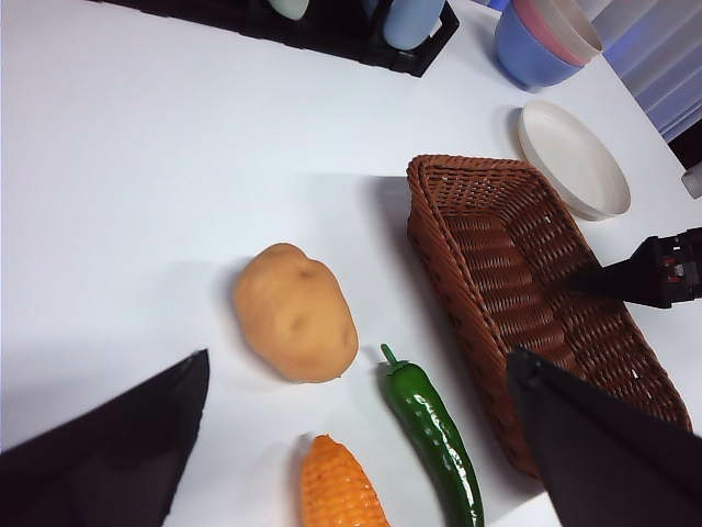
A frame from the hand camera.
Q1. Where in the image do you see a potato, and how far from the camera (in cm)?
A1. (294, 313), 28.9 centimeters

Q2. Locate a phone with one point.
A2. This image doesn't seem to have a phone in it.

